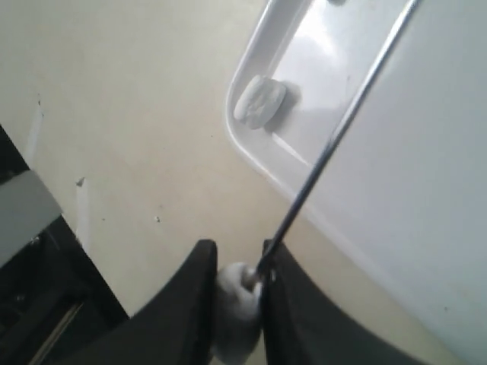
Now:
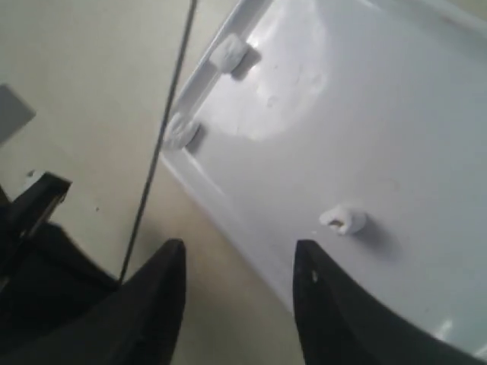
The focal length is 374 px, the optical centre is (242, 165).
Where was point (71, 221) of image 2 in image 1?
[130, 237]
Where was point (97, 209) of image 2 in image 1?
[158, 220]
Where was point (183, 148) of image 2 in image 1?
[263, 126]
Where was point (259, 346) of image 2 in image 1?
out of view
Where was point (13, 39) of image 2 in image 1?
[45, 29]
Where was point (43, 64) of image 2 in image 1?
[78, 50]
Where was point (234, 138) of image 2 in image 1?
[343, 96]
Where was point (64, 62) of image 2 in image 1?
[100, 42]
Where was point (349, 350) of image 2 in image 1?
on the gripper
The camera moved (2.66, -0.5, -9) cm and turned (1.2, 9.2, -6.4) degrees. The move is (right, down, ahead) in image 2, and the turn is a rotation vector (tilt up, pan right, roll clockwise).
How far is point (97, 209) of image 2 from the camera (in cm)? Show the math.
Same point in image 1: (158, 220)
Lens distortion: small
With the camera's turn undone = (158, 220) rotated by (-1.2, -9.2, 6.4) degrees = (85, 217)
Disparity in x = 85 - 97 = -12 px
Pixels from centre = 85 - 242 = -157 px
Depth = (focal length * move right - pixels from centre * move ahead) / disparity = (374 * 2.66 - (-157) * (-9)) / (-12) = (994.84 - 1413) / (-12) = -418.16 / (-12) = 34.8 cm
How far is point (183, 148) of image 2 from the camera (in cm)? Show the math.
Same point in image 1: (263, 126)
Lens distortion: small
With the camera's turn undone = (263, 126) rotated by (-1.2, -9.2, 6.4) degrees = (207, 133)
Disparity in x = 207 - 183 = 24 px
Pixels from centre = 207 - 242 = -35 px
Depth = (focal length * move right - pixels from centre * move ahead) / disparity = (374 * 2.66 - (-35) * (-9)) / 24 = (994.84 - 315) / 24 = 679.84 / 24 = 28.3 cm
